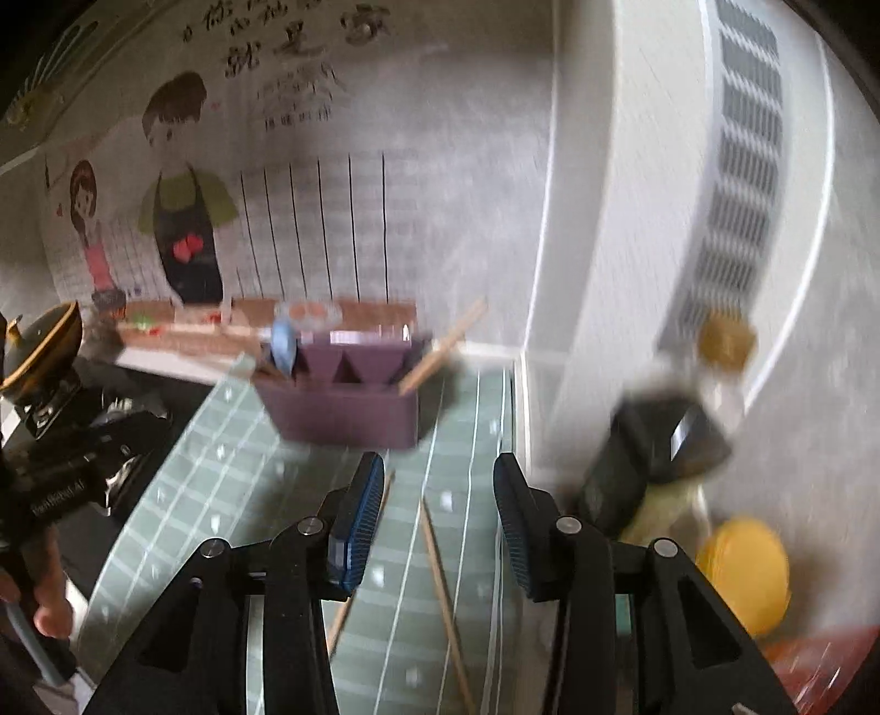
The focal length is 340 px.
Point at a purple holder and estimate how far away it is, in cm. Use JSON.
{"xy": [340, 395], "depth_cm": 33.0}
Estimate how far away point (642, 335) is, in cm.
19.8
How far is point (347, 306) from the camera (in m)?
0.452
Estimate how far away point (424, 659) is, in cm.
21.1
